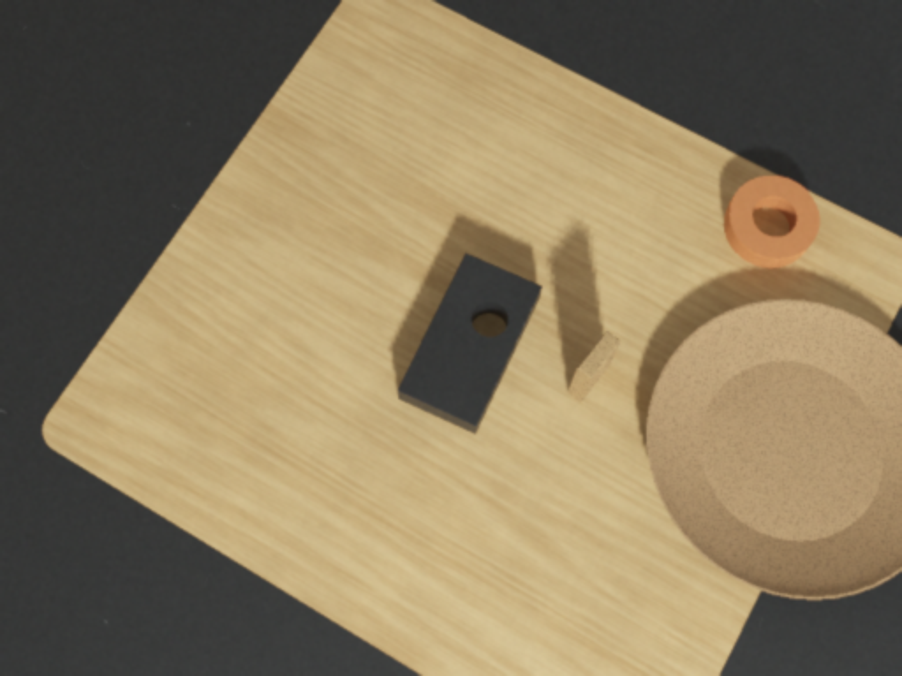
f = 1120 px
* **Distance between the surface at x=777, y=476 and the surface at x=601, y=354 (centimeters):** 16 cm
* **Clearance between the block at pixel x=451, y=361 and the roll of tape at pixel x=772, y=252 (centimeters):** 15 cm
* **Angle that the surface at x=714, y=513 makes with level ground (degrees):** 22 deg
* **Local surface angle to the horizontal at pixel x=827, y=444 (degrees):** 0 deg
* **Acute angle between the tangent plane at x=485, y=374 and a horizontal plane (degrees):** 0 deg
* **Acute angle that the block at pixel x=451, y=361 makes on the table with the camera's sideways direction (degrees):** 65 deg
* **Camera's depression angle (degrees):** 72 deg
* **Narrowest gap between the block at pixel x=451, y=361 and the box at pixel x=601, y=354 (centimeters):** 5 cm
